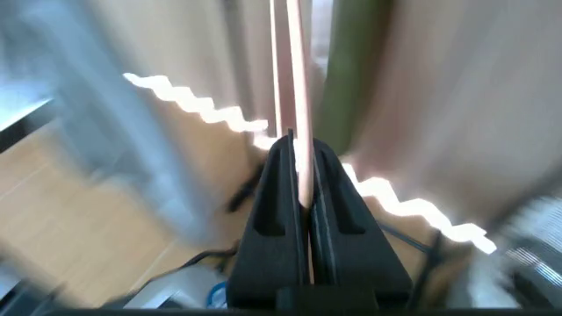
Input: distance the surface at (380, 106) and the surface at (48, 204)
A: 344 mm
B: 697 mm
C: 1411 mm
D: 170 mm
Output: C
Input: Range to the surface at (136, 231)?
A: 336 mm
B: 2136 mm
C: 1153 mm
D: 622 mm
Output: C
Input: Tell me how much more distant the surface at (48, 204) is than the surface at (380, 106).
A: 444 mm
B: 3923 mm
C: 1898 mm
D: 918 mm
Output: A
Input: Is the surface at (102, 293) more remote from the camera than the surface at (113, 220)?
A: No
B: Yes
Output: A
Input: Find the distance between the surface at (34, 202) and the camera.
A: 1964 mm
B: 1247 mm
Output: B
Input: Work out how far the surface at (132, 257) is from the camera's viewpoint.
A: 579 mm
B: 1095 mm
Output: B
